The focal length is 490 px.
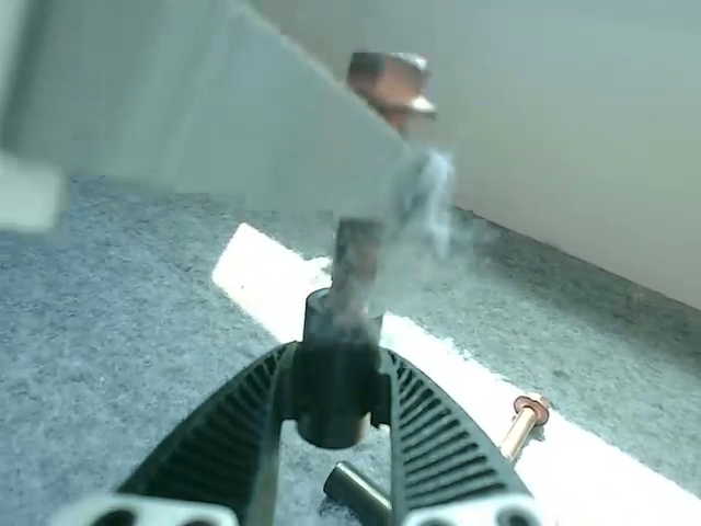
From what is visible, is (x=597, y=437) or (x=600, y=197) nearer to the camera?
(x=597, y=437)

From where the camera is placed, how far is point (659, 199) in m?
0.409

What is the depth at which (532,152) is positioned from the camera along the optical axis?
0.467 metres

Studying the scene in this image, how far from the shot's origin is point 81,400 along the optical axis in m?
0.259

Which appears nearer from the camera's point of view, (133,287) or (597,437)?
(597,437)

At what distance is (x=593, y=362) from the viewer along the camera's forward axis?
339mm

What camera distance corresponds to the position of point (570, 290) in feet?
1.360

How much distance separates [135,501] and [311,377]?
0.158ft

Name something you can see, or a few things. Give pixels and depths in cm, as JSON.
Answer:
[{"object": "sleeve", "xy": [337, 330], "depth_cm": 10.7}]

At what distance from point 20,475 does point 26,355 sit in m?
0.082

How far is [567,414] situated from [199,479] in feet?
0.867

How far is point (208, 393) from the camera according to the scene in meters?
0.273

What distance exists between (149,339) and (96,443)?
7.6cm

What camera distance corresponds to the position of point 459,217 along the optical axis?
514mm

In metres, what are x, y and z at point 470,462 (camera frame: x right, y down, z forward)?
(0.018, 0.034, 0.085)

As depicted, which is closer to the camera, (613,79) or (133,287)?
(133,287)

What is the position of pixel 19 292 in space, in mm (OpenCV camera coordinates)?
(-227, 19, 327)

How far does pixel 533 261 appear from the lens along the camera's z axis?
1.481ft
